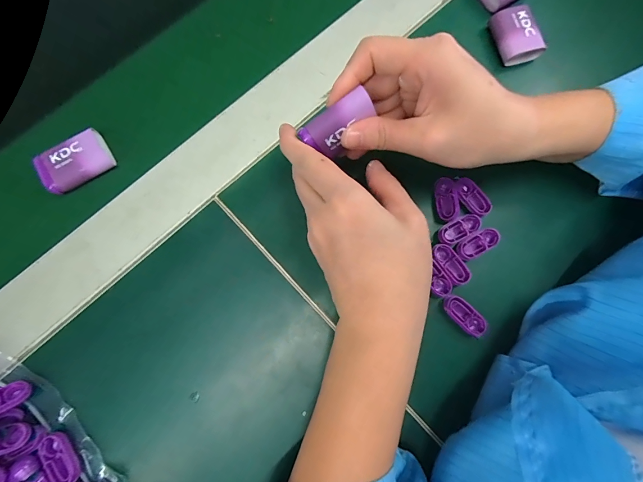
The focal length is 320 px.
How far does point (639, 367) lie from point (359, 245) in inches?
6.00

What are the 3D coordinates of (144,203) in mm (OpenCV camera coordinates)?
(-135, -28, 245)

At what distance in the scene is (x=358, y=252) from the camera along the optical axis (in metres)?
0.177

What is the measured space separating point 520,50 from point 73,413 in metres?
0.434

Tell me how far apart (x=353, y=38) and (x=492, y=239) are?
20.4cm

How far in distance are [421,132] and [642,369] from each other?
16.6 cm

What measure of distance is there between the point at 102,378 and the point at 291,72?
10.73 inches

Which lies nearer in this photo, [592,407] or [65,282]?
[592,407]

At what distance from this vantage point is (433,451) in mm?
223

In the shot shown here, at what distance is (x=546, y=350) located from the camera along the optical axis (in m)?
0.201

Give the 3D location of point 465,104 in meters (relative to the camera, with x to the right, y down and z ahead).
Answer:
(0.080, -0.076, 0.179)

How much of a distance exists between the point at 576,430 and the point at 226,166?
0.260m

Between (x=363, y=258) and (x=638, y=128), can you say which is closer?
(x=363, y=258)

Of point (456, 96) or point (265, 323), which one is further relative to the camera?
point (265, 323)

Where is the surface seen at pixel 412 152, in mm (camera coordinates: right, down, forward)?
(56, -55, 198)

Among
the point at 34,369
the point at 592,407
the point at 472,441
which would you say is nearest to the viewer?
the point at 592,407

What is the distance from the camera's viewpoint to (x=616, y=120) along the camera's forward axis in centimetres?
19.7

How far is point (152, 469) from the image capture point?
220 millimetres

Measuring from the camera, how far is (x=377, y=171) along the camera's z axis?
21.3cm

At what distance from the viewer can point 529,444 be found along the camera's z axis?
0.154 meters

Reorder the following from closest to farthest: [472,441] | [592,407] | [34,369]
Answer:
1. [592,407]
2. [472,441]
3. [34,369]

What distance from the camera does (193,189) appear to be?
250 mm

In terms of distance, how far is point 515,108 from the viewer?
18.4 cm
